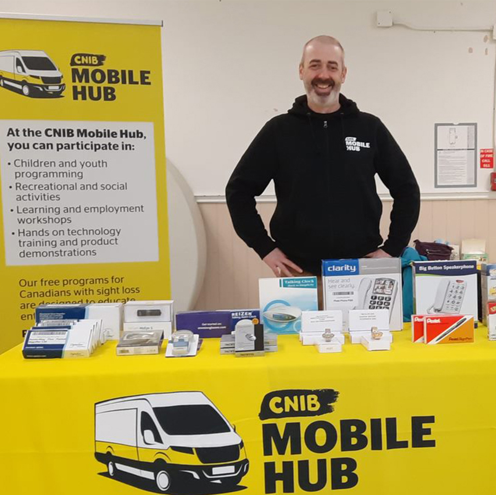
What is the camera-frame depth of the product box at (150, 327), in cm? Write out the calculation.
Edge pixels: (123, 330), (172, 330)
True span across the line of sight ≈ 15.1 cm
Apparent span = 172 - 123 = 49 px
Focal length ≈ 460 px
Distance = focal length × true span / apparent span = 460 × 15.1 / 49 = 141.8 cm
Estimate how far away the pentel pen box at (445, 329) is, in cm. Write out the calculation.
Edge pixels: (423, 329), (474, 329)
True span across the line of sight ≈ 14.5 cm
Apparent span = 474 - 423 = 51 px
Distance = focal length × true span / apparent span = 460 × 14.5 / 51 = 130.8 cm
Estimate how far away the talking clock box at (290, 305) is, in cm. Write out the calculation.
Edge pixels: (259, 305), (318, 305)
True span across the line of sight ≈ 18.3 cm
Apparent span = 318 - 259 = 59 px
Distance = focal length × true span / apparent span = 460 × 18.3 / 59 = 142.7 cm
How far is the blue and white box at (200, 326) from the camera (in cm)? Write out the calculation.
Edge pixels: (175, 325), (231, 324)
True span across the line of sight ≈ 17.2 cm
Apparent span = √((231 - 175)² + (325 - 324)²) = 56 px
Distance = focal length × true span / apparent span = 460 × 17.2 / 56 = 141.3 cm
